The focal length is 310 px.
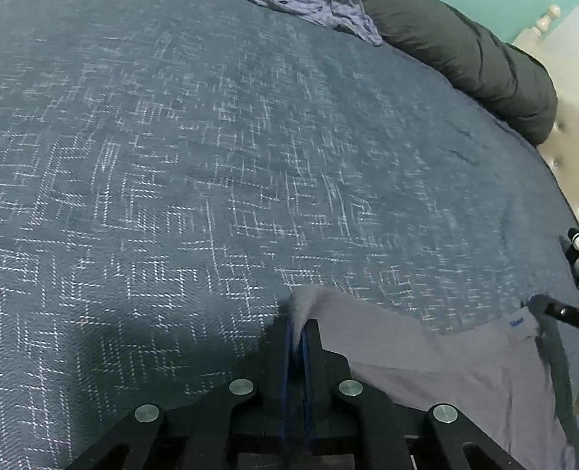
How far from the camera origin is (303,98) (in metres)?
0.26

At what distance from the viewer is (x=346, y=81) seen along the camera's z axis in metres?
0.33

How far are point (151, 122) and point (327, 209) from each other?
12.2cm

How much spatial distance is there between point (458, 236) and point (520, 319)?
120mm

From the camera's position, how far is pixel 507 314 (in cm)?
24.0

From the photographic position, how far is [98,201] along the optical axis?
0.12 metres

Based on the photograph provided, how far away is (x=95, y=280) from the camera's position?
10.8 cm

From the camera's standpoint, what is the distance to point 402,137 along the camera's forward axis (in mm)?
313

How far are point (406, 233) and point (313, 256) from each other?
92 millimetres

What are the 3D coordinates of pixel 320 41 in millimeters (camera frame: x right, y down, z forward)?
(43, -279, 377)

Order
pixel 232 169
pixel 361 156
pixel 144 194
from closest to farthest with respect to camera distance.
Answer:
1. pixel 144 194
2. pixel 232 169
3. pixel 361 156

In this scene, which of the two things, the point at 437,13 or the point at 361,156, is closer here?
the point at 361,156

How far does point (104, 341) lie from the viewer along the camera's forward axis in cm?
9.8

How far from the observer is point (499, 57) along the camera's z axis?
608mm

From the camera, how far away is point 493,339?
0.21 meters

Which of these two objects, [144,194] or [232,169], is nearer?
[144,194]

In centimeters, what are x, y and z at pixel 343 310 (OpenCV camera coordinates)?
(2.8, 4.0, 15.5)

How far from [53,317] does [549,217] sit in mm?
859

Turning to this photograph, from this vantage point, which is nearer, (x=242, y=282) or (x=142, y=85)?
(x=242, y=282)

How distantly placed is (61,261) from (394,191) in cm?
23.5

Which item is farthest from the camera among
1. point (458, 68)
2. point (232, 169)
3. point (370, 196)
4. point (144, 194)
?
point (458, 68)

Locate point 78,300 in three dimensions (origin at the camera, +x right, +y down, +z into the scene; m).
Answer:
(-0.085, 0.026, 0.100)
